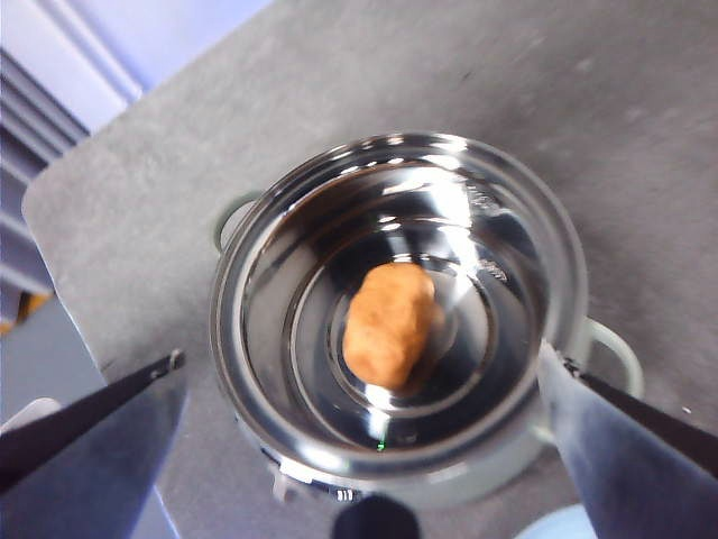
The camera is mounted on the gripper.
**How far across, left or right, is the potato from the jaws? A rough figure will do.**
2 centimetres right

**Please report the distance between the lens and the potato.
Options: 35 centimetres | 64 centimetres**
35 centimetres

